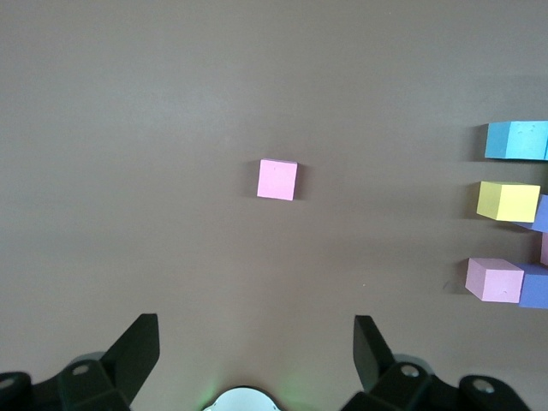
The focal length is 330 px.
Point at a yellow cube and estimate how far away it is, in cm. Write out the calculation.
Location: (505, 201)
Opposite edges: (505, 220), (510, 182)
Size in pixels = √((510 - 505)² + (220 - 182)²) = 38 px
Physical size ≈ 6.3 cm
Distance from the camera = focal length · physical size / size in pixels = 330 · 6.3 / 38 = 54.7 cm
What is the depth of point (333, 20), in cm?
55.7
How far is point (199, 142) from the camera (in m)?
0.606
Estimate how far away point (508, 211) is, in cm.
53.9
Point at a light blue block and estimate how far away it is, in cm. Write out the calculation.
Location: (512, 140)
Opposite edges: (516, 121), (516, 158)
Size in pixels = 158 - 121 = 37 px
Physical size ≈ 5.9 cm
Distance from the camera = focal length · physical size / size in pixels = 330 · 5.9 / 37 = 52.6 cm
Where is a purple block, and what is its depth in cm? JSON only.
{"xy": [493, 280], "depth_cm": 55.5}
